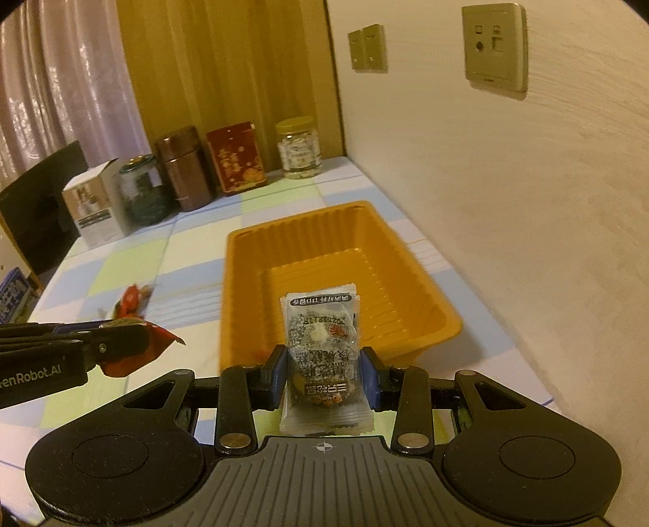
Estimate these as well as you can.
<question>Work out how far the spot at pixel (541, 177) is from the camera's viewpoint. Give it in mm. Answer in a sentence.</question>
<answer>Looking through the camera, the spot at pixel (541, 177) is about 200 millimeters away.</answer>
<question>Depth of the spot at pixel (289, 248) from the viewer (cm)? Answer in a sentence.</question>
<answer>From the lens, the spot at pixel (289, 248) is about 44.4 centimeters away.</answer>
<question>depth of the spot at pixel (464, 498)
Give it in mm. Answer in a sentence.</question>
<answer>The distance from the camera to the spot at pixel (464, 498) is 39 millimeters.</answer>
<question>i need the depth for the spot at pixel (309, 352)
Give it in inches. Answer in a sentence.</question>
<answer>Looking through the camera, the spot at pixel (309, 352) is about 5.5 inches away.</answer>
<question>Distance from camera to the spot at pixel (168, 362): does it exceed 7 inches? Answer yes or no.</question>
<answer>yes</answer>
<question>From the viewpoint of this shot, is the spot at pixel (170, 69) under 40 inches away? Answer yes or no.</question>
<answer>yes</answer>
